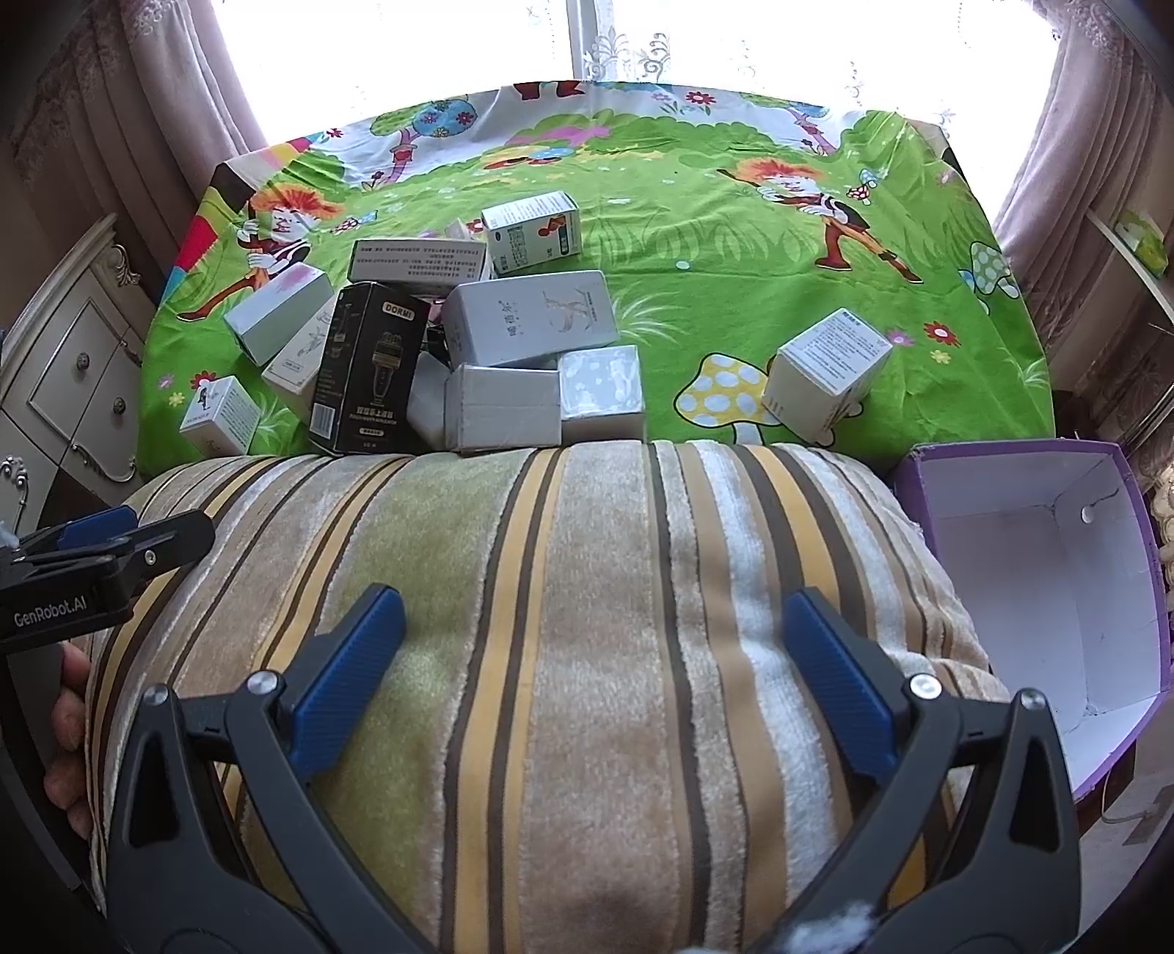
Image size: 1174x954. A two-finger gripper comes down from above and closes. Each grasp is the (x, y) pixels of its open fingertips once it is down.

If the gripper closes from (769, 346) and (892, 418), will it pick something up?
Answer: Yes

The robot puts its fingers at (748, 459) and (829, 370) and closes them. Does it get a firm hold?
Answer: No

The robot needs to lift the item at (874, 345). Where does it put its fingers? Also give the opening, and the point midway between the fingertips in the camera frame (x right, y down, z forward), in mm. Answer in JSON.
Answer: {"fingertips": [[754, 386], [883, 384]], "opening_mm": 88, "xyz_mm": [131, -41, 231]}

